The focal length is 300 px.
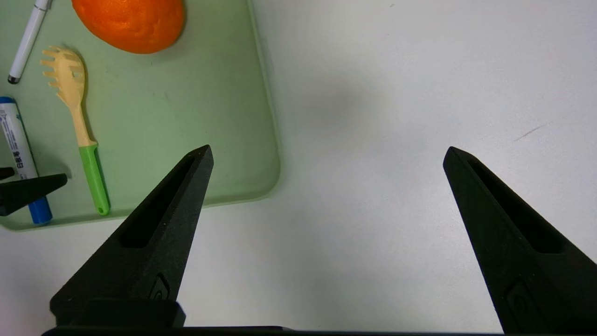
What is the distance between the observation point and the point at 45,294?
393 millimetres

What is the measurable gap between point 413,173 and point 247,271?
0.638 ft

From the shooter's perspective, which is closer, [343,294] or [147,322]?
[147,322]

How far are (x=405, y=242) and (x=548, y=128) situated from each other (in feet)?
0.473

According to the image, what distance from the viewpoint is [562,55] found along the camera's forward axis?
0.222 m

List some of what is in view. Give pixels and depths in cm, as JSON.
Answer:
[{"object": "white tabletop", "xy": [364, 261], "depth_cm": 28.7}]

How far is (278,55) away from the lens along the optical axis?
0.268m

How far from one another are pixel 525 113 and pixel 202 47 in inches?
11.02

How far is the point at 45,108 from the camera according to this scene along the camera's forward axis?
0.333m

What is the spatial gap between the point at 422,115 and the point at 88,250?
1.311 ft

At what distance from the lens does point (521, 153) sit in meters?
0.239

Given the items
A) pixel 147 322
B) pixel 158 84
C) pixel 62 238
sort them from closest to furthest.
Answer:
1. pixel 147 322
2. pixel 158 84
3. pixel 62 238

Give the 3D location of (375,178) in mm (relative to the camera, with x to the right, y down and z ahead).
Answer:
(66, 8, 269)

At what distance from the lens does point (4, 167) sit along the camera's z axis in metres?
0.360

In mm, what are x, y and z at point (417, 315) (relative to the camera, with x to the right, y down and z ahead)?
(111, 138, 285)

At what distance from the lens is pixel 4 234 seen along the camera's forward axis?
1.275ft

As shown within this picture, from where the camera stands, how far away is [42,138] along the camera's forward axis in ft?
1.122

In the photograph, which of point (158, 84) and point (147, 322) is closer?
point (147, 322)
